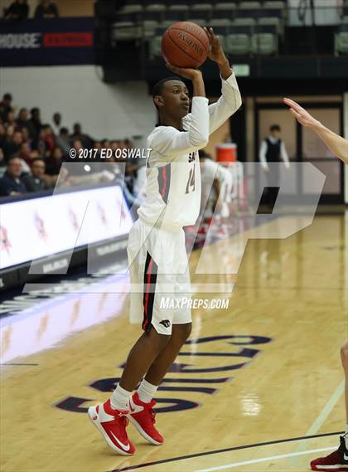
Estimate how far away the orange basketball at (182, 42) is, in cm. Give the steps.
Endpoints: (160, 45), (210, 45)
Actual size ≈ 28.0 cm
Size in the image = 210 − 160 = 50 px
Focal length ≈ 980 px
Depth = focal length × actual size / size in the image = 980 × 28.0 / 50 = 548.8 cm
